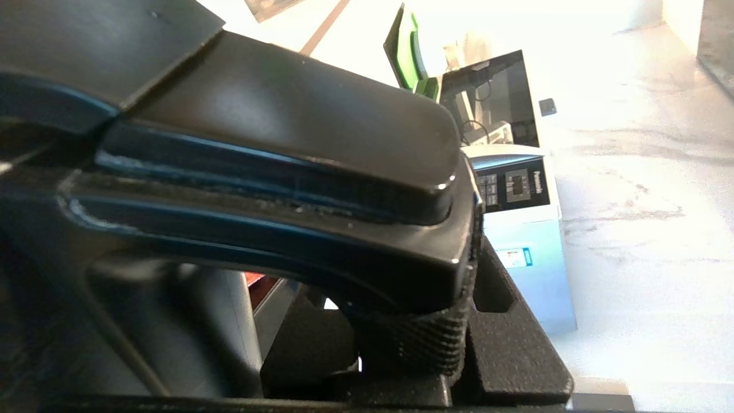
closer to camera: the spot at x=521, y=132 or the spot at x=575, y=121?
1) the spot at x=521, y=132
2) the spot at x=575, y=121
Answer: 1
Out of the spot at x=578, y=281 and the spot at x=480, y=20, which one is the farther away?
1) the spot at x=480, y=20
2) the spot at x=578, y=281
Answer: 1
Checking: how far is the spot at x=643, y=273 from my camera right now?
1) 46.8cm
2) 70.4cm
Answer: 2
Say the depth of the spot at x=635, y=288.
1) 44.8cm
2) 18.7cm
3) 69.5cm
4) 29.0cm
Answer: 3
How far is the spot at x=480, y=20 away from the spot at x=635, y=288?
1) 23.2cm
2) 212.5cm
3) 48.6cm
4) 101.6cm
Answer: 4
How much distance separates the camera from the spot at x=690, y=365?
1) 100.9cm
2) 59.3cm
Answer: 2
How far would I have to move to get from the spot at x=690, y=365 to the spot at x=521, y=132 in a straight line?
1) 46.5cm
2) 107.5cm
3) 163.5cm
4) 70.7cm
Answer: 1
